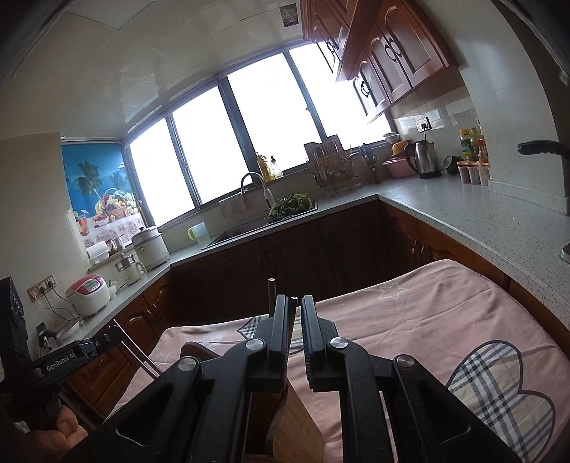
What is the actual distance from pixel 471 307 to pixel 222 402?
378 mm

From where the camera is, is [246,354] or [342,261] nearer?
[246,354]

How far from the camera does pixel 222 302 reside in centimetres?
140.7

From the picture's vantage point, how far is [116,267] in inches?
47.53

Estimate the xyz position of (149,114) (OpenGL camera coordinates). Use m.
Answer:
(-1.488, 1.385, -1.671)

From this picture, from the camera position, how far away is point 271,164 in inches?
66.03

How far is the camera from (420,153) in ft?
3.302

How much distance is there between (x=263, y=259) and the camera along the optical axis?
4.211 ft

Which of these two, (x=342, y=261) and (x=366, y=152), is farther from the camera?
(x=366, y=152)

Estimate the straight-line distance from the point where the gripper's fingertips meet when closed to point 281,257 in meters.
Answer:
1.140

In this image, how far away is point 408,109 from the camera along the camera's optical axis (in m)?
1.159

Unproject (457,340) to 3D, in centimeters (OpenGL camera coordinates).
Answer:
(23.8, -13.6, -22.0)

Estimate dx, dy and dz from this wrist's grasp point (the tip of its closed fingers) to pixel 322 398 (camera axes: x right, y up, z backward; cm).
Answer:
(4.3, -17.2, -11.2)

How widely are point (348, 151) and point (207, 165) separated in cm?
130.0

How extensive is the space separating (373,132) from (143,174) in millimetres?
2383

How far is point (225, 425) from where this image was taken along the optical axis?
3.9 cm

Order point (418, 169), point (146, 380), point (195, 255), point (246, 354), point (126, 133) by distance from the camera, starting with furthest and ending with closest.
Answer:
1. point (126, 133)
2. point (195, 255)
3. point (418, 169)
4. point (146, 380)
5. point (246, 354)

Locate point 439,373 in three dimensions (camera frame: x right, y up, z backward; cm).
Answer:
(19.1, -16.5, -19.5)

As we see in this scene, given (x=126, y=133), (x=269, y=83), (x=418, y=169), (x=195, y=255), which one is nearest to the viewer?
(x=418, y=169)

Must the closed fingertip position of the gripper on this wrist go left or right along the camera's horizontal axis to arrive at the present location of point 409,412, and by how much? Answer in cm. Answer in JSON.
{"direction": "right", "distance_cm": 3.1}

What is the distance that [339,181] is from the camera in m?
1.446

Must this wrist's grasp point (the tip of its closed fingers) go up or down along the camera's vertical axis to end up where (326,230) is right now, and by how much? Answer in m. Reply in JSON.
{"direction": "up", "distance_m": 0.113}

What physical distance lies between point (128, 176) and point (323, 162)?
81.70 inches

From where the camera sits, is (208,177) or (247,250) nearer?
(247,250)

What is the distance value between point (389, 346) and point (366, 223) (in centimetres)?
93.6

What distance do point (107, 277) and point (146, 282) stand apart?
1.454ft

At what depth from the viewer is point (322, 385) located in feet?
0.207
